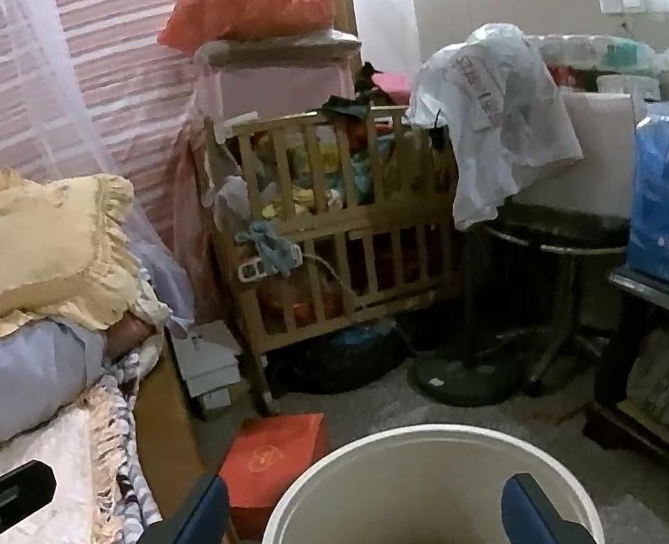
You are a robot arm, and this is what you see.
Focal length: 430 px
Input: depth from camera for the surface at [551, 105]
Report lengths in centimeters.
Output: 89.1 cm
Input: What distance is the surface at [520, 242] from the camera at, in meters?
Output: 1.027 m
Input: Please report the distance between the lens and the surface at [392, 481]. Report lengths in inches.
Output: 15.0 in
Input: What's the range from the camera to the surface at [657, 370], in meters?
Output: 0.716 m
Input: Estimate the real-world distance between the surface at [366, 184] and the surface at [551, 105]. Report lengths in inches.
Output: 21.6 in
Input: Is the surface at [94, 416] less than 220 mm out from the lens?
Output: No
